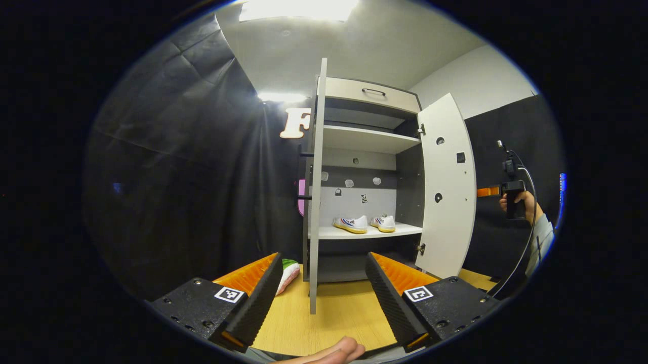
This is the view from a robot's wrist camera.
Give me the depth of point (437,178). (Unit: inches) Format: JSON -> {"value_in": 19.8}
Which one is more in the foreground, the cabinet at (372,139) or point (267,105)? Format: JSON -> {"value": "cabinet at (372,139)"}
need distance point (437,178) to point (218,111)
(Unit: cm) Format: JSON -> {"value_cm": 99.5}
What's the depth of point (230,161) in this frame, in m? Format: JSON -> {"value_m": 0.768}
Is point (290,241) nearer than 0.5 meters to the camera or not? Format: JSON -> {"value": false}
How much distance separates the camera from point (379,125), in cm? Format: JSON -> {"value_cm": 81.3}
